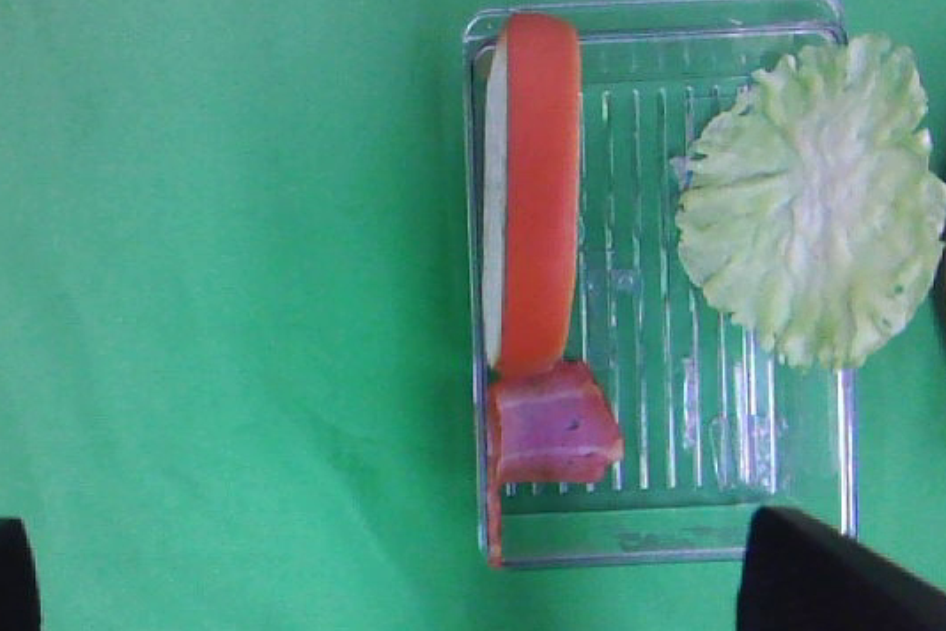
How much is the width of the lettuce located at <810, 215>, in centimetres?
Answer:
The width of the lettuce located at <810, 215> is 9.9 centimetres.
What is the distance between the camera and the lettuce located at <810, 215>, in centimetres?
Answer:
The photo places the lettuce located at <810, 215> at a depth of 32.6 centimetres.
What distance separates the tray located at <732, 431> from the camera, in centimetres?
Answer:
From the look of it, the tray located at <732, 431> is 36.1 centimetres from the camera.
